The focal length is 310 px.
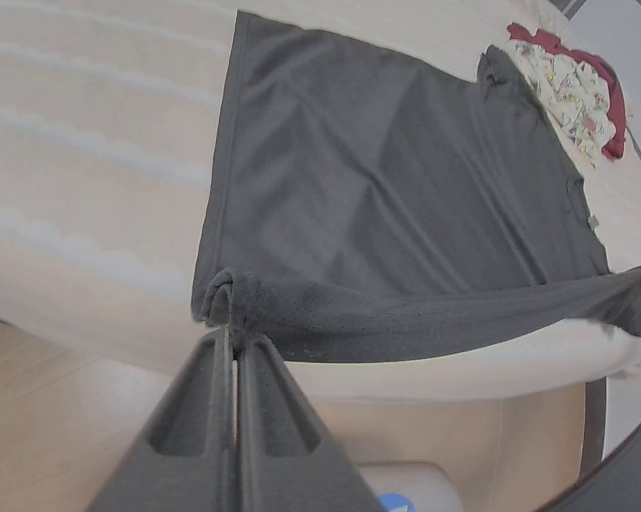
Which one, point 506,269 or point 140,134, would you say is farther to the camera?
point 506,269

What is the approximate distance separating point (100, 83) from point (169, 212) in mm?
140

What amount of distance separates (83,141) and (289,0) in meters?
0.35

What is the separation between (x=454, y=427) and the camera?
74.8 cm

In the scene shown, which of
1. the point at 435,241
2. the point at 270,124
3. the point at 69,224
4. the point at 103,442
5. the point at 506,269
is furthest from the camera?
the point at 103,442

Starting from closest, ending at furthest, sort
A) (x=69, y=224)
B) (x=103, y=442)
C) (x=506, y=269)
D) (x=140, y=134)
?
(x=69, y=224)
(x=140, y=134)
(x=506, y=269)
(x=103, y=442)

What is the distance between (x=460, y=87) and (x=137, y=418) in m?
0.74

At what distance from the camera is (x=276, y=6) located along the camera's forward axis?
0.31 metres

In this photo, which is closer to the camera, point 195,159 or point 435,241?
point 195,159

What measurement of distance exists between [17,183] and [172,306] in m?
0.14

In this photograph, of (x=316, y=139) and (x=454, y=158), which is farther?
(x=454, y=158)

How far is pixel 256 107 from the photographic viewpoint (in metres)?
0.24

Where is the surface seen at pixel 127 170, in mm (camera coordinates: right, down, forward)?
(-134, -56, 180)

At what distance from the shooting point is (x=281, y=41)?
278 millimetres

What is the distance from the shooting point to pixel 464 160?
0.34 meters

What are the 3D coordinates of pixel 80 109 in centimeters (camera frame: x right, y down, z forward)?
(-18.6, -10.9, 17.2)

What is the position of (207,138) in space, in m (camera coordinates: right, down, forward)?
(-0.086, -0.090, 0.215)

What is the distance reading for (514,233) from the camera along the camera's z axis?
33.4cm

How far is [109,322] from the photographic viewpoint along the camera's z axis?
0.18 m

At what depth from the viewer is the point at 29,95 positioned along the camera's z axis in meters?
0.15

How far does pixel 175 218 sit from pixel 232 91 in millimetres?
133

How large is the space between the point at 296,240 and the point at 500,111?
0.42 metres

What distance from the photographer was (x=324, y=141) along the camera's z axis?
0.26m
